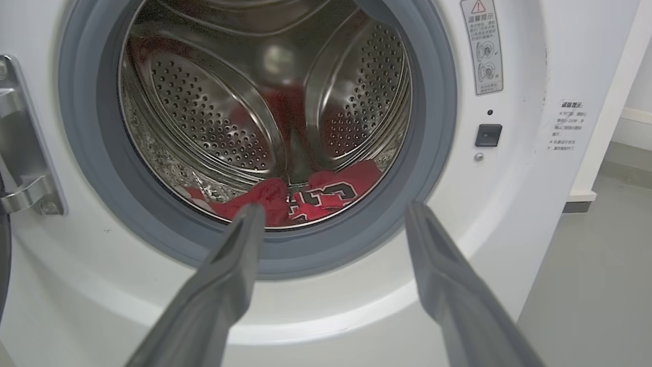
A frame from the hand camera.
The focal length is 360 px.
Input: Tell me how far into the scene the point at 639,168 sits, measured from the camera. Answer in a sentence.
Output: The camera is separated from the point at 639,168 by 128.7 cm.
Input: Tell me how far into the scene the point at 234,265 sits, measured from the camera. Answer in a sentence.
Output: The camera is separated from the point at 234,265 by 8.6 cm.
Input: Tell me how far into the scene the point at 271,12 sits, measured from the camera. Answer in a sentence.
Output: The camera is separated from the point at 271,12 by 61.5 cm.
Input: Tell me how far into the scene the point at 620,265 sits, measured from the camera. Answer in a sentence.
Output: The camera is separated from the point at 620,265 by 87.6 cm.
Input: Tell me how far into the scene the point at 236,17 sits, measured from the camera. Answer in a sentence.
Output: The camera is separated from the point at 236,17 by 61.5 cm.
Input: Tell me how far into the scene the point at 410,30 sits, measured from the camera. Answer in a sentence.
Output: The camera is separated from the point at 410,30 by 28.8 cm.
